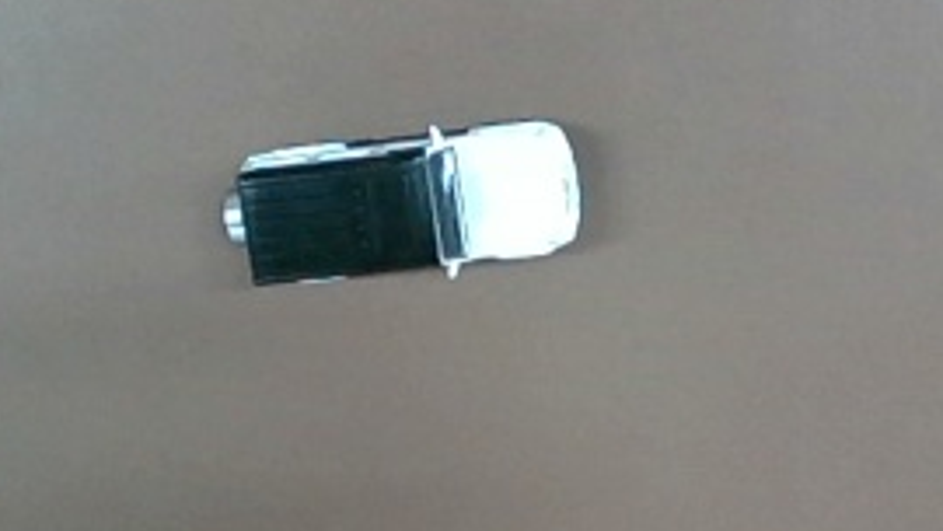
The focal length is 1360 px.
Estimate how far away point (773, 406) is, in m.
0.55
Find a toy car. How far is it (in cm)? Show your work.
Location: (483, 193)
Edges: (224, 213), (576, 193)
Apparent span = √((576 - 224)² + (213 - 193)²) = 353 px
True span ≈ 13.4 cm
Distance = focal length × true span / apparent span = 1360 × 13.4 / 353 = 51.6 cm
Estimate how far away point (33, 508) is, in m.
0.57
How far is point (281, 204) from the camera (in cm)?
50.2
